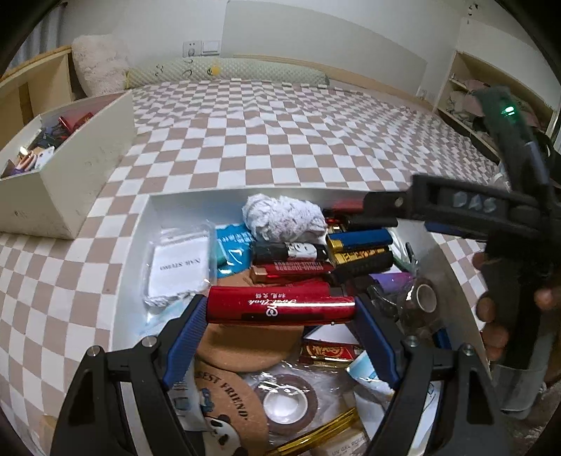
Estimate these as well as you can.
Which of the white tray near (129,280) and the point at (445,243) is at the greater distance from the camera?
the point at (445,243)
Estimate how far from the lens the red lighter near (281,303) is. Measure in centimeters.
about 10.8 centimeters
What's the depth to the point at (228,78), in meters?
about 0.661 meters
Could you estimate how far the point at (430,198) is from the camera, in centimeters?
about 9.1 centimeters
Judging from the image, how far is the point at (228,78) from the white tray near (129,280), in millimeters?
about 859 millimeters
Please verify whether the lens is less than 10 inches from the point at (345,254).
yes
